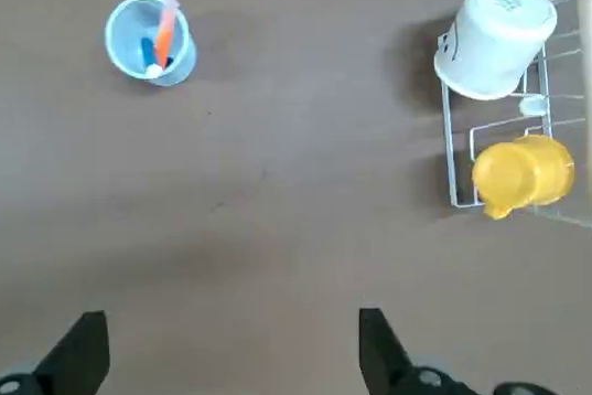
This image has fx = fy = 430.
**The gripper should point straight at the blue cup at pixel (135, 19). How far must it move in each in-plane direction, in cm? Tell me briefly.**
13.5 cm left and 17.7 cm up, then it's aligned.

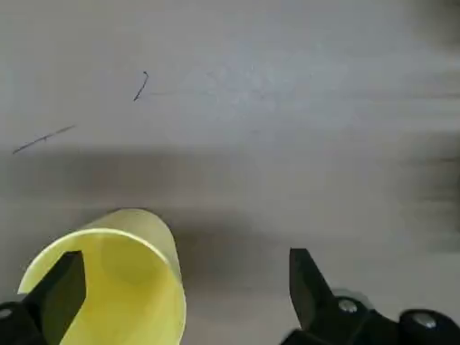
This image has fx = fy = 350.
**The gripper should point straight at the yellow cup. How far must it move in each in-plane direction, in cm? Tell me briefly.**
3.8 cm left and 6.0 cm down, then it's aligned.

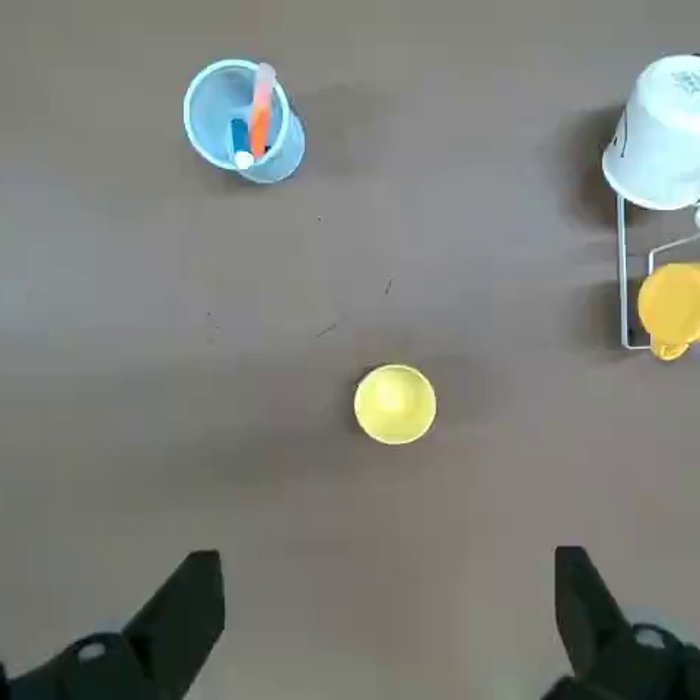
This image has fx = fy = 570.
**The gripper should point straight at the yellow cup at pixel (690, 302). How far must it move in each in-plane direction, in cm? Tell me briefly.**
21.7 cm right and 6.0 cm up, then it's aligned.

